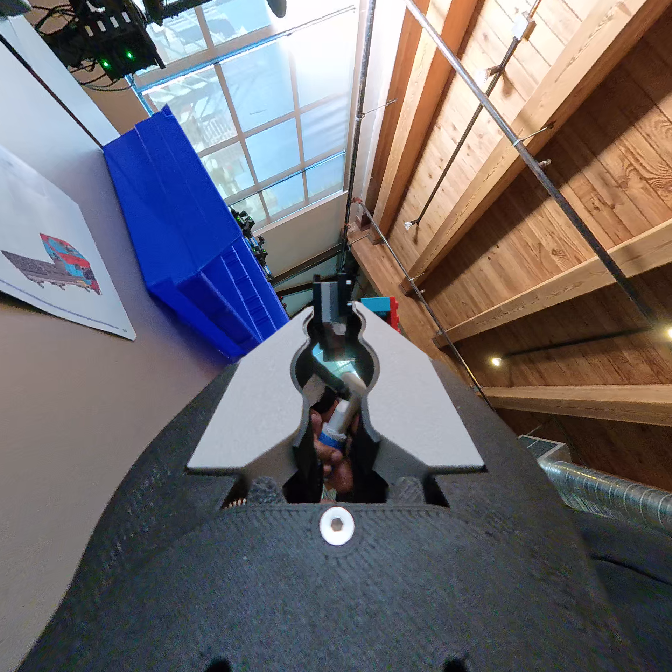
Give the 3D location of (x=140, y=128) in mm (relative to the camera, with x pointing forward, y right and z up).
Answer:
(364, -252, 268)

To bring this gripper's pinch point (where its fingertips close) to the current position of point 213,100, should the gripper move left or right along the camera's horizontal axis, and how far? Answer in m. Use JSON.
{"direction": "left", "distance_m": 1.126}

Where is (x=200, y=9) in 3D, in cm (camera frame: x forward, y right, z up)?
(202.1, -97.5, 233.9)

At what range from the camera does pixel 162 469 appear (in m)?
0.063

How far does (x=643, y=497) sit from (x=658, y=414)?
0.670 metres

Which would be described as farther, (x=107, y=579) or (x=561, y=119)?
(x=561, y=119)

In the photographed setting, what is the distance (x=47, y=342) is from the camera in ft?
0.431

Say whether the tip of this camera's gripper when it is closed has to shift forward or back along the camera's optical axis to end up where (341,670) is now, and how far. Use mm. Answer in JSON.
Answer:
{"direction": "back", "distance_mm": 116}

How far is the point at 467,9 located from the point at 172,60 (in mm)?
2377

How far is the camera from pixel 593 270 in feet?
7.110

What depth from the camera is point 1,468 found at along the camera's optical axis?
0.296 ft

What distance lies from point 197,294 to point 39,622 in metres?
0.235

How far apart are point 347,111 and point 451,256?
7.525ft

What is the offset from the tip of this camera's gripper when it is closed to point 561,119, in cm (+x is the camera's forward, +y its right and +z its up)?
(188.6, 163.3, 154.7)

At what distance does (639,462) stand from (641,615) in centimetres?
424.8

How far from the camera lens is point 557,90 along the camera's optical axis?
181.4 cm

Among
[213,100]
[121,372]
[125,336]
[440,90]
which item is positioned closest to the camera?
[121,372]

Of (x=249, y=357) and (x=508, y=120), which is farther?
(x=508, y=120)

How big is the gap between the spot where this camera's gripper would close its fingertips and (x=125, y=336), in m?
0.150

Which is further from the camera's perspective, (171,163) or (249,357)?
(171,163)

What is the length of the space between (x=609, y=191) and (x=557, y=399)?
7.080 ft

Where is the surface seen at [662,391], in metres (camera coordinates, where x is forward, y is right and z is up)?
(2.325, 2.691, -0.457)

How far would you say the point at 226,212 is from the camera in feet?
0.903

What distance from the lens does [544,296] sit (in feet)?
8.803

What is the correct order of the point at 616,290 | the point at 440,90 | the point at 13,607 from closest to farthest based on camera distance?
the point at 13,607, the point at 616,290, the point at 440,90

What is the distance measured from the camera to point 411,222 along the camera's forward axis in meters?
4.238

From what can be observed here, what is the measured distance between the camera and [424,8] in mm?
2463
